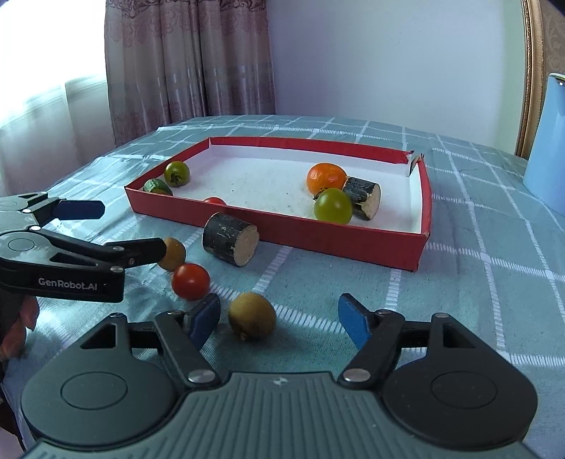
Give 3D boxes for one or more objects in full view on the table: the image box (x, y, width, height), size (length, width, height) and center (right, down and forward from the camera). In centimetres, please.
1. brown round fruit: [228, 292, 48, 49], [2.6, 1.9, 2.5], [-1.7, 5.3, 14.8] cm

